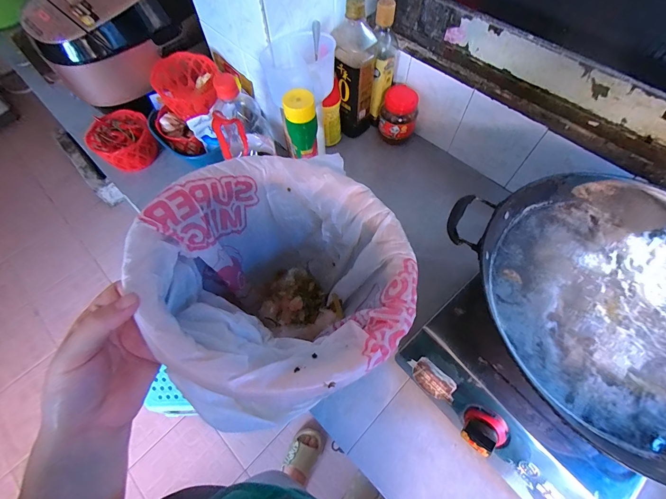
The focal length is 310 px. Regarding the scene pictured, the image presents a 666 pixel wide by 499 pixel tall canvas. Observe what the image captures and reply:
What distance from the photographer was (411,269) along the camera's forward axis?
0.329 meters

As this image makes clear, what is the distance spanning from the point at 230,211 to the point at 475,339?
377 millimetres

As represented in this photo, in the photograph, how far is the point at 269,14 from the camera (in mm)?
499

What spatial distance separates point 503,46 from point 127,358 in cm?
70.1

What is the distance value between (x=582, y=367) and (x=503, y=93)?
1.577ft

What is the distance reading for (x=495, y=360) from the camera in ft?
1.397

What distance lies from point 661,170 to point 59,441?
79.5 cm

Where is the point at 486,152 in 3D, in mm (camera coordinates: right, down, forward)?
(320, -202, 655)

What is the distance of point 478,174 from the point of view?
69.4 centimetres

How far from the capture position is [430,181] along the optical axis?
71.2 centimetres

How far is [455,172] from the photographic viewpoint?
0.708 m

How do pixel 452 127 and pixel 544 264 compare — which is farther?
pixel 452 127

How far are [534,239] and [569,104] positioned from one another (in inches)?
11.03

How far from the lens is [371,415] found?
0.498 metres

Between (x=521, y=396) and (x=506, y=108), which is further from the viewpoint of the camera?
(x=506, y=108)

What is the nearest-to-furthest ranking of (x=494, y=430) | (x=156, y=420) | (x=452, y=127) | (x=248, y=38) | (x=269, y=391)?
(x=269, y=391) < (x=494, y=430) < (x=248, y=38) < (x=452, y=127) < (x=156, y=420)

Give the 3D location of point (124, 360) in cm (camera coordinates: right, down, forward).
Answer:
(-17.9, 9.6, 26.9)

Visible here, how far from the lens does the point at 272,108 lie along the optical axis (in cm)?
68.4

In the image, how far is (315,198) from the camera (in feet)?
1.296

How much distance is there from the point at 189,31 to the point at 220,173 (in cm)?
54.4

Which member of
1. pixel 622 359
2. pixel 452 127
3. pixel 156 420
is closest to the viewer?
pixel 622 359

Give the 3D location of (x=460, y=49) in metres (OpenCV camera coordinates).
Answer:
(0.239, -0.375, 0.588)

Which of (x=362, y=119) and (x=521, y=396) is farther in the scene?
(x=362, y=119)
